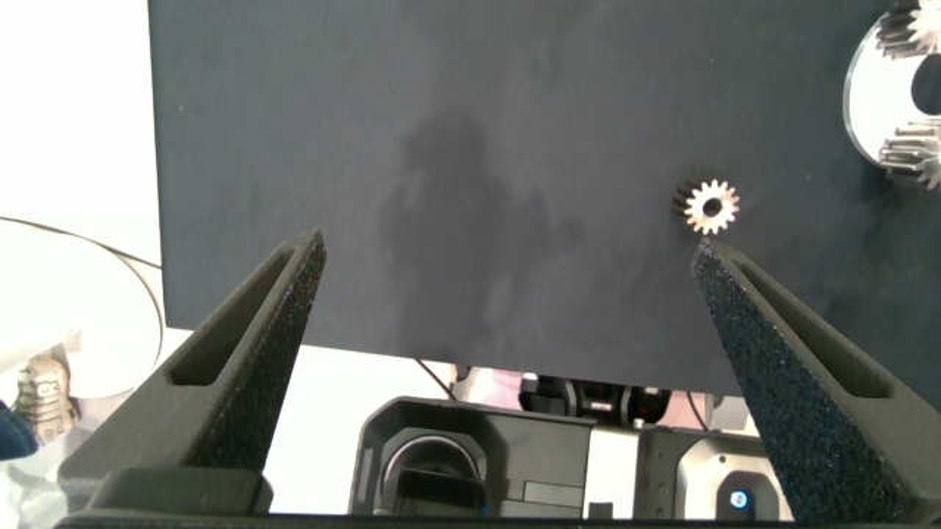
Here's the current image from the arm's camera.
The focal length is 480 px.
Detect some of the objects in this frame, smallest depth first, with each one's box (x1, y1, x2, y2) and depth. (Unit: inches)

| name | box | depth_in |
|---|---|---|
| small metal gear | [879, 119, 941, 190] | 14.0 |
| metal planetary gear carrier | [844, 0, 941, 190] | 14.4 |
| small metal gear | [673, 179, 740, 235] | 14.8 |

